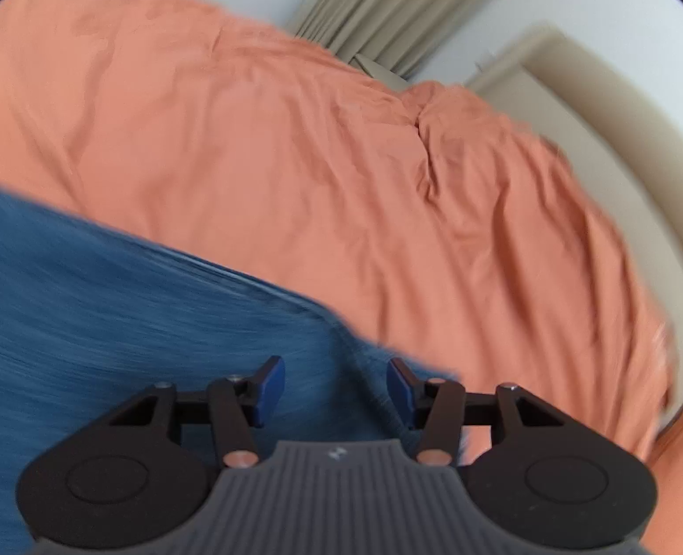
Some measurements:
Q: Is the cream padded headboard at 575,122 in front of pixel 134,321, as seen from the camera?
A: nope
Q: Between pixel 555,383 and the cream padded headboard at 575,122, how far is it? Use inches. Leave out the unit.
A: 30
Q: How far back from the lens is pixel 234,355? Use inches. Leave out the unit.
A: 7
